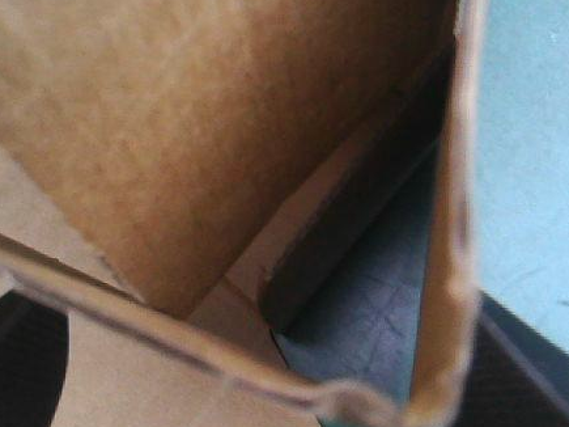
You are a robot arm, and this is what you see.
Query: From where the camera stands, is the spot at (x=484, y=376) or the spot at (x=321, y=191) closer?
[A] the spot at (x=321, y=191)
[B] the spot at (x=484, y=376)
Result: B
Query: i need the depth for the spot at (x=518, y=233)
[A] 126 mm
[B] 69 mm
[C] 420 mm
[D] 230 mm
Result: D
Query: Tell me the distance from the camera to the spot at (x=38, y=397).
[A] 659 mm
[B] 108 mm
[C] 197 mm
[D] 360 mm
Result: B
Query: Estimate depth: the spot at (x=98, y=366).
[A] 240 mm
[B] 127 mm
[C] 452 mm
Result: A
